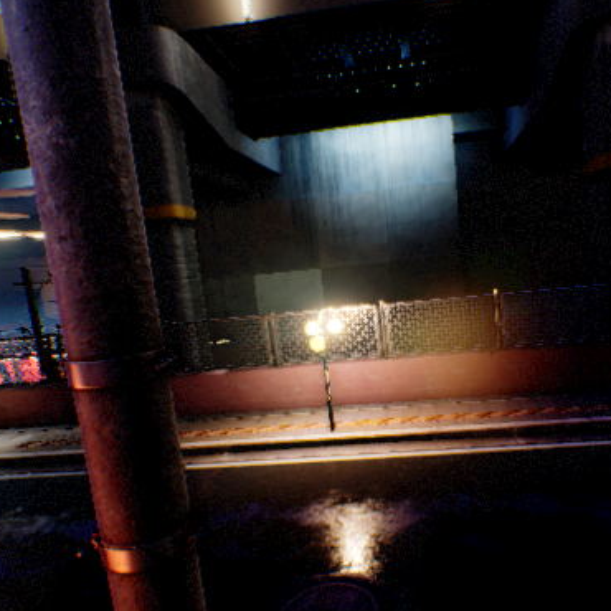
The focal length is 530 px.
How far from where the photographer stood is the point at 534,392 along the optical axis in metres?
10.9

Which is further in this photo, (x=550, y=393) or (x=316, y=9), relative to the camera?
(x=316, y=9)

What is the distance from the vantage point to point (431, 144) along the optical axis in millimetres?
21463

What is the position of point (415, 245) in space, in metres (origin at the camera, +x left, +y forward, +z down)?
(-4.77, 22.01, -2.51)

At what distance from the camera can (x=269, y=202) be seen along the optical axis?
2324 centimetres

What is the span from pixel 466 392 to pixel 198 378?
242 inches

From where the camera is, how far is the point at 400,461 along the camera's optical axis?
8840 millimetres

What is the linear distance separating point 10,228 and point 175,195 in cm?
1936

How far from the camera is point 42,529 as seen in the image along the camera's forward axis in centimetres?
834

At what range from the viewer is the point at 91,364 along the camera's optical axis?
3.89ft

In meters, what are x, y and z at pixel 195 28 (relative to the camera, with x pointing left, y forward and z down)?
(2.61, 14.17, -6.91)

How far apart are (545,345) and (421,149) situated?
1288cm

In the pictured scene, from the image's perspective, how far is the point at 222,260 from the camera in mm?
23999

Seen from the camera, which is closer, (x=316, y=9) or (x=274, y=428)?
(x=274, y=428)

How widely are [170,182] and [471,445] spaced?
9.83m

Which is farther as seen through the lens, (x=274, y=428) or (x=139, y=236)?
(x=274, y=428)

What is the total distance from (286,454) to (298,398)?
2.29 meters

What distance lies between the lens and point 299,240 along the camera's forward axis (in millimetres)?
23124

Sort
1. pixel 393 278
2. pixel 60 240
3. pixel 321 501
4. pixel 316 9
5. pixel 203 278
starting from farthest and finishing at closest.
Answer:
pixel 203 278 → pixel 393 278 → pixel 316 9 → pixel 321 501 → pixel 60 240

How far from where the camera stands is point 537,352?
1079cm

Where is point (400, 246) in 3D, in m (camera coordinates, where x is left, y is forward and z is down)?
(-4.16, 22.17, -2.45)

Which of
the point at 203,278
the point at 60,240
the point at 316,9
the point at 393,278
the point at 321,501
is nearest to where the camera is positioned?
the point at 60,240

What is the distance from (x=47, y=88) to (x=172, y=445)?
31.2 inches
